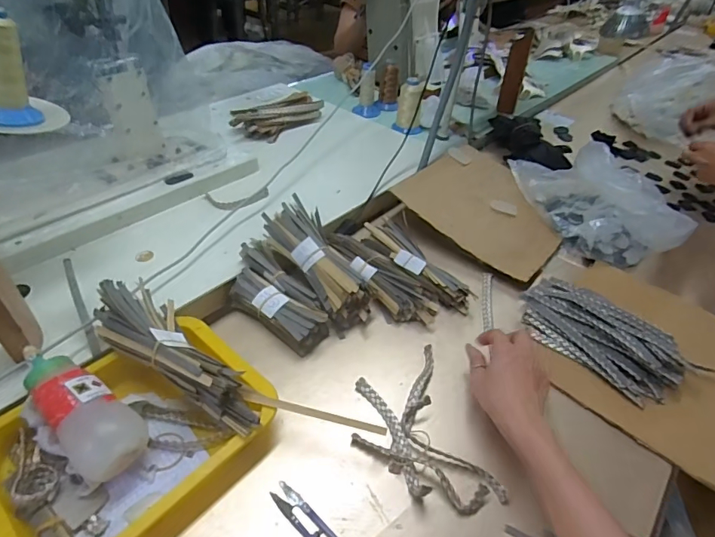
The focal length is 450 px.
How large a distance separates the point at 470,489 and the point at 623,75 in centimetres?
147.6

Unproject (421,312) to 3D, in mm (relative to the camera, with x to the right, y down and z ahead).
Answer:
(87, 60, 608)

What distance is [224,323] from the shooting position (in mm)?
604

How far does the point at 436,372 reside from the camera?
555 mm

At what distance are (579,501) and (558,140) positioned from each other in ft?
2.917

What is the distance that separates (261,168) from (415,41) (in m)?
0.553

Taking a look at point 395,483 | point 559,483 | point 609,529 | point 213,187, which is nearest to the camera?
point 609,529

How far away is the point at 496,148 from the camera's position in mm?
1050

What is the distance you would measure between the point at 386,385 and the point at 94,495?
318 millimetres

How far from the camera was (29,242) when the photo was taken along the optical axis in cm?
61.4

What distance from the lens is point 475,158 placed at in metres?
0.883

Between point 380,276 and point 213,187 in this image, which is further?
point 213,187

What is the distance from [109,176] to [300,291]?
40.8 cm

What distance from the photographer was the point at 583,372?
557 mm

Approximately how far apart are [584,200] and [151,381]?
724mm

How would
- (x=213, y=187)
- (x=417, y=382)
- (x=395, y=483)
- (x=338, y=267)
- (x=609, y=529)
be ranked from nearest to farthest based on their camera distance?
(x=609, y=529)
(x=395, y=483)
(x=417, y=382)
(x=338, y=267)
(x=213, y=187)

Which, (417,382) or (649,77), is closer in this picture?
(417,382)

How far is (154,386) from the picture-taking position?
1.693 ft

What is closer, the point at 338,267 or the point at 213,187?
the point at 338,267

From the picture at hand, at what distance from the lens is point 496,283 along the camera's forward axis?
67.2 cm

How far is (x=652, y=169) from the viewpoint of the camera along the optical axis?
0.988m

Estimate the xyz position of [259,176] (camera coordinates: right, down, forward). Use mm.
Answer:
(-178, -167, 816)

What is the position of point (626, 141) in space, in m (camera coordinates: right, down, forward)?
(0.649, -0.307, 1.079)
